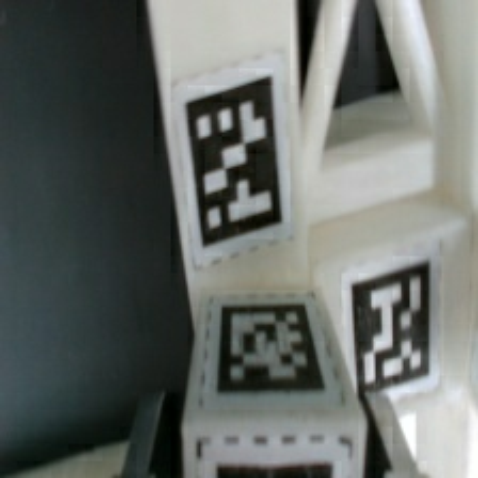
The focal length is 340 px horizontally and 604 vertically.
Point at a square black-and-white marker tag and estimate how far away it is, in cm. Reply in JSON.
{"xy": [231, 122], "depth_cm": 7.8}
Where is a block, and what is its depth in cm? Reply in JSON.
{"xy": [272, 391], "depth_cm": 6.1}
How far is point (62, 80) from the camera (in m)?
0.169
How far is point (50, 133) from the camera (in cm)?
17.4
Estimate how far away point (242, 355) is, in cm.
6.8
